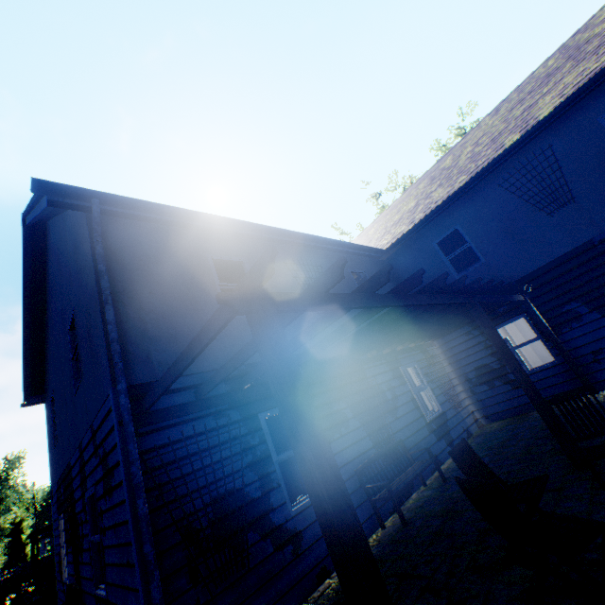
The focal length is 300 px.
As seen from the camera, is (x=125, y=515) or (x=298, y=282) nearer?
(x=125, y=515)

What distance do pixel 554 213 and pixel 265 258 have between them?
9920 millimetres

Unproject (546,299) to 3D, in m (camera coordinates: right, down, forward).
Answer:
(6.98, -0.09, 8.64)

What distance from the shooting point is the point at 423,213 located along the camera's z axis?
11.3 meters

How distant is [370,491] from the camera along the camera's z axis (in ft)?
19.2

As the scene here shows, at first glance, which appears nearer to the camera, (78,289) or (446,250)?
(78,289)

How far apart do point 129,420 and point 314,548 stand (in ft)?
11.1

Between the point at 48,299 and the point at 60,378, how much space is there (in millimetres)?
3557

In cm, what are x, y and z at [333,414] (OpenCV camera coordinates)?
(64, 234, 631)

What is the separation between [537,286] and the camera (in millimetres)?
8789

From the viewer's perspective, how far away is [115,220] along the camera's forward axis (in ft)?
18.5

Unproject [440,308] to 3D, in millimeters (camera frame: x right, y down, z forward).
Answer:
(2710, 121, 5961)

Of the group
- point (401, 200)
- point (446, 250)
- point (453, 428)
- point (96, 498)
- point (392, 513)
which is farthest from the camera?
point (446, 250)

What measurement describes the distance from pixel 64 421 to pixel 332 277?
28.4 ft

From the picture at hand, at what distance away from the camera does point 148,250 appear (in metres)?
5.72

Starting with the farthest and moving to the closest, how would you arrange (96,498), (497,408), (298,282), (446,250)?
(446,250), (497,408), (298,282), (96,498)

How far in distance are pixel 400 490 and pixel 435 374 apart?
16.9 feet

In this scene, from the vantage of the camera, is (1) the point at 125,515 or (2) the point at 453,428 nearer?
(1) the point at 125,515

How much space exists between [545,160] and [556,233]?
2.14 metres

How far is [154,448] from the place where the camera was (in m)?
4.09

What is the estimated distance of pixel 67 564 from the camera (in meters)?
7.71

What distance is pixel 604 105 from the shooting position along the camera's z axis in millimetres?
7758

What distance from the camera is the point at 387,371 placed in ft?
27.3
